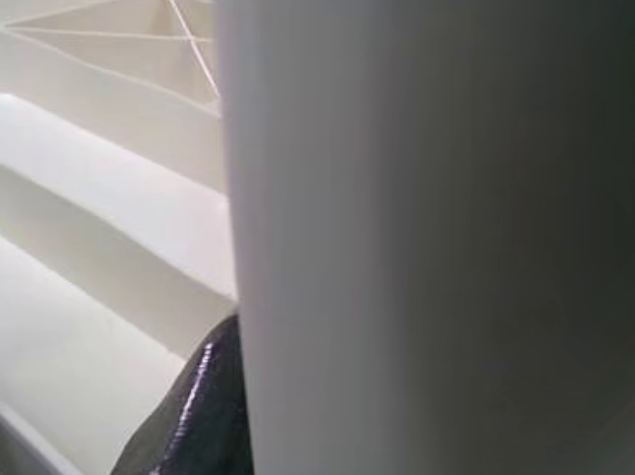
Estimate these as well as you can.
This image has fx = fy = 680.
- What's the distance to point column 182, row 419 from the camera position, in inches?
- 2.5 in
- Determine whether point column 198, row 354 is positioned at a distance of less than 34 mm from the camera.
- No
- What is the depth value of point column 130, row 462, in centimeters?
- 6.4 cm
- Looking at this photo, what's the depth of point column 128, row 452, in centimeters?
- 6.5 cm
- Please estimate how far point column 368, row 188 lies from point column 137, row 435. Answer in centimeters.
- 3.5 cm
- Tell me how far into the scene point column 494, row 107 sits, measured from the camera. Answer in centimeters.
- 4.6 cm
